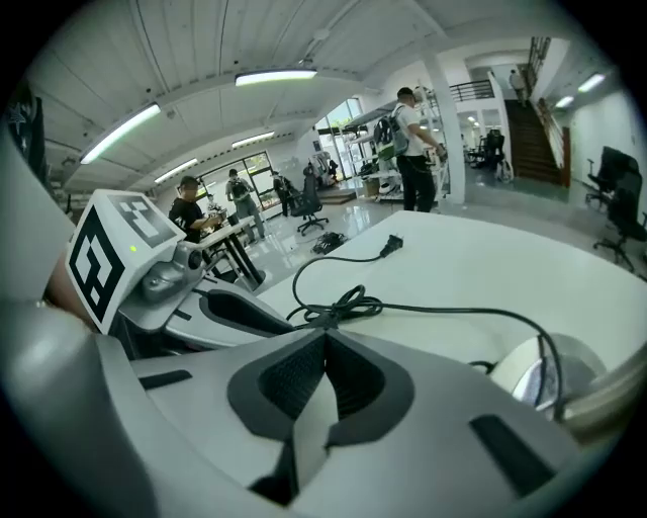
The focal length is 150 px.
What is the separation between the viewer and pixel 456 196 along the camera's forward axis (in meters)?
2.05

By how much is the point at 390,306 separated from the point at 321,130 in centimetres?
593.3

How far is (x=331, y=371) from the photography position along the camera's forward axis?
0.292ft

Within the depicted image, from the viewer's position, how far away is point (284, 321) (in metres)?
0.14

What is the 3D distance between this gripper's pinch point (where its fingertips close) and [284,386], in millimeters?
49

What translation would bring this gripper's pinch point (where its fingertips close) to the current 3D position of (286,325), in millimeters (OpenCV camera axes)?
(-31, 14, 30)

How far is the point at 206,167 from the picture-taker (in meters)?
3.86

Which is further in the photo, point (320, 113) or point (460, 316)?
point (320, 113)

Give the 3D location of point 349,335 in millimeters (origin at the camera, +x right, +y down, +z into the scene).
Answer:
(15, 50, 89)

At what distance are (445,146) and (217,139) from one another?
480.8 centimetres

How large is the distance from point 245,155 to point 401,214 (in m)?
5.65

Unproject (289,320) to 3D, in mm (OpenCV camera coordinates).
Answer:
(-48, 86, 191)

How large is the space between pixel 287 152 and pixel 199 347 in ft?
18.53

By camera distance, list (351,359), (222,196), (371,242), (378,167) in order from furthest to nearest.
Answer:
(222,196)
(378,167)
(371,242)
(351,359)

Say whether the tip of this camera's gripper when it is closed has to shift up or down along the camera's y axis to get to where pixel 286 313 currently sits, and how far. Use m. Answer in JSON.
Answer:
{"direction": "down", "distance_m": 0.028}

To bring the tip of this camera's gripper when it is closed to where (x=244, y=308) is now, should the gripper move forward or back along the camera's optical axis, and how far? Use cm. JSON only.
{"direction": "forward", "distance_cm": 3.2}

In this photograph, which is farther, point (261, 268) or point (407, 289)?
point (261, 268)

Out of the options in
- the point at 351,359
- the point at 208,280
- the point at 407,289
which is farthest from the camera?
the point at 407,289

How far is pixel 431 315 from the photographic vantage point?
135 mm

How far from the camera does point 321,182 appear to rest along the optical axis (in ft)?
15.91

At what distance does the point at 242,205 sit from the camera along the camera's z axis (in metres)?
2.95

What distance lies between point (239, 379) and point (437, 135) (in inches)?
127.70

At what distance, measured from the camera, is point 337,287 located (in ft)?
0.72

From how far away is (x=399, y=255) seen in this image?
23.6 cm

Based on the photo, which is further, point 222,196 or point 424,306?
point 222,196

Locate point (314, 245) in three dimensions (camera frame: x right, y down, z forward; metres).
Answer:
(-0.163, -0.156, 2.260)

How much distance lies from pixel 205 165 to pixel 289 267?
502.5cm
